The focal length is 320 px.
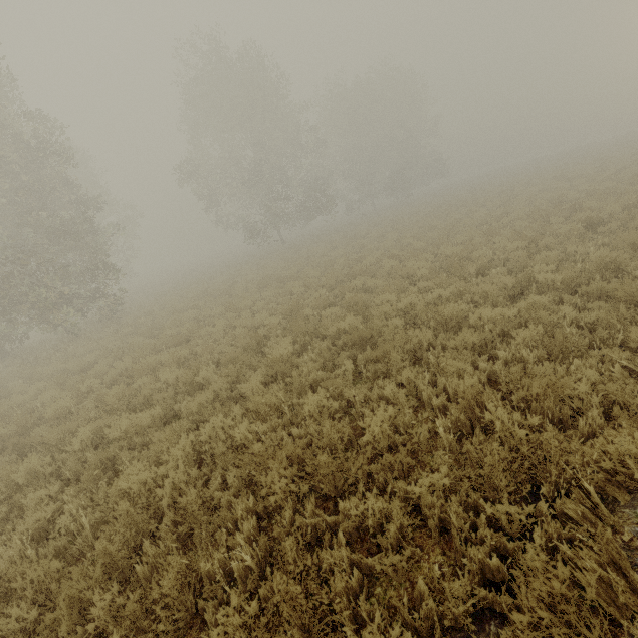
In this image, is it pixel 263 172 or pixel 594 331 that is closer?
pixel 594 331

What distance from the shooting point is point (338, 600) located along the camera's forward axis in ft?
8.69

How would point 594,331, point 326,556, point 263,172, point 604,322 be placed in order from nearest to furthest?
point 326,556
point 604,322
point 594,331
point 263,172

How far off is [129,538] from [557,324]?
24.5ft

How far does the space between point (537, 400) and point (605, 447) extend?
44.7 inches

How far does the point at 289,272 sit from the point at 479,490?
15062 millimetres

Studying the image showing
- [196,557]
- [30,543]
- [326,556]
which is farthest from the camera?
[30,543]

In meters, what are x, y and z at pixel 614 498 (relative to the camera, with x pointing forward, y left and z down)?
(3.01, -2.75, 1.68)

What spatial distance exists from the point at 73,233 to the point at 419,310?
1730cm

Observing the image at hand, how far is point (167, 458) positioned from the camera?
508 cm

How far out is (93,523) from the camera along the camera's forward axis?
4.63m

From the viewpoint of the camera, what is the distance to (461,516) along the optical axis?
124 inches

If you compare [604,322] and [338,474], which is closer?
[338,474]

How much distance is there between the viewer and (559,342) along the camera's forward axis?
4.99 meters

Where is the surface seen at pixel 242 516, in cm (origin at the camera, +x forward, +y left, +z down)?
(394, 94, 242)

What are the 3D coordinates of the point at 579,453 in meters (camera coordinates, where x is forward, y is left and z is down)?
(3.05, -2.46, 1.27)

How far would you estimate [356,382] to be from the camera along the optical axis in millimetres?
6395

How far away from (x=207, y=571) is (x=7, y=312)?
17.8 m

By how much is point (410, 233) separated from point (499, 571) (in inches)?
705

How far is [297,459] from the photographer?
4245 millimetres

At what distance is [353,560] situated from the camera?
3.11m

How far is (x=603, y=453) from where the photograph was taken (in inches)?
120

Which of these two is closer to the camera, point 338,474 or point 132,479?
point 338,474
